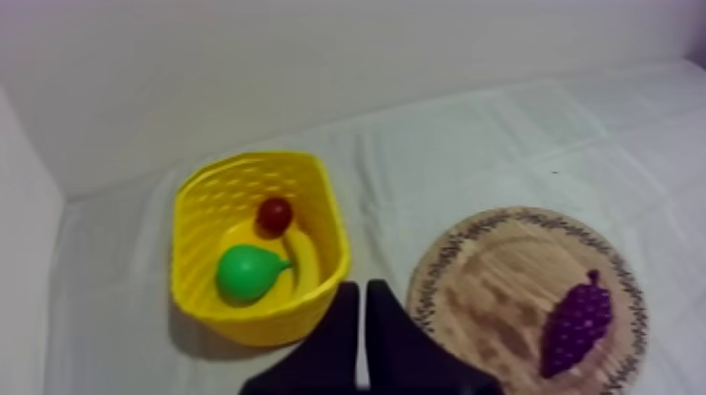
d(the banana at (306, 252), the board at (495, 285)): 241 millimetres.
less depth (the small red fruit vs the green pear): The green pear.
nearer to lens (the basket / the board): The basket.
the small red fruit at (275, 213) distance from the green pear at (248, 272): 104 millimetres.
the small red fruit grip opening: 46 millimetres.
